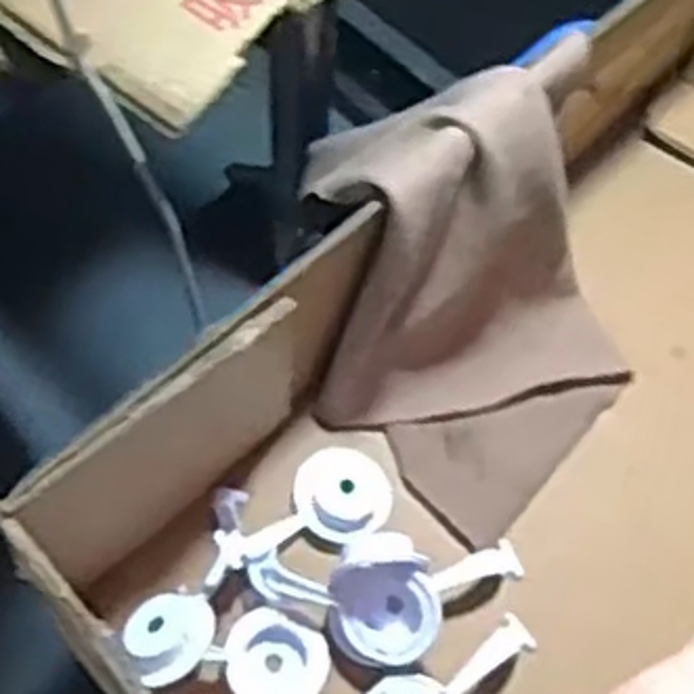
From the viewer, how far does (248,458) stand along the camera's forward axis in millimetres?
557

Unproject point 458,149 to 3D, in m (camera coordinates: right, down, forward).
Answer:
(0.044, -0.078, 0.481)

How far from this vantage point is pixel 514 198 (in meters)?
0.506

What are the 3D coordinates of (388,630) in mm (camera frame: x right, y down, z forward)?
(16, 112, 513)

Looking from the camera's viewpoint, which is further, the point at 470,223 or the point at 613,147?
the point at 613,147

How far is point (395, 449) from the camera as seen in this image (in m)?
0.559

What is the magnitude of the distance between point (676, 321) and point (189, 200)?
43.6 centimetres

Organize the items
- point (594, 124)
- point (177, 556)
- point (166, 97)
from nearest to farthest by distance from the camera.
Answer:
1. point (166, 97)
2. point (177, 556)
3. point (594, 124)

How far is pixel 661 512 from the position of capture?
1.851 feet

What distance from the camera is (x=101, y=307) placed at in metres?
0.860

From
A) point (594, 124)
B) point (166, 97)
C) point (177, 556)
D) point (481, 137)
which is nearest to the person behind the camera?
point (166, 97)

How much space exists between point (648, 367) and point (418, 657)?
0.179 m

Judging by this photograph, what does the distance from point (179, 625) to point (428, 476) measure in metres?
0.125

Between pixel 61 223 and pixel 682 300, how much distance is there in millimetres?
417

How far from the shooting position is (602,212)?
0.614 m

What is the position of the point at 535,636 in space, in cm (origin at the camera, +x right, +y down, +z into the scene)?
(7.8, 11.9, 53.5)

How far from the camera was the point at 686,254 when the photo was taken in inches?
24.02

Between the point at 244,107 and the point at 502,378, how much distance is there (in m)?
0.383

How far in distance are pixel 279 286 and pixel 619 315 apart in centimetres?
21.3

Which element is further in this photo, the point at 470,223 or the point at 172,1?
the point at 470,223

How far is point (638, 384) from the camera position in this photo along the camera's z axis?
583 millimetres

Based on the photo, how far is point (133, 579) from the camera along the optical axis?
534 millimetres
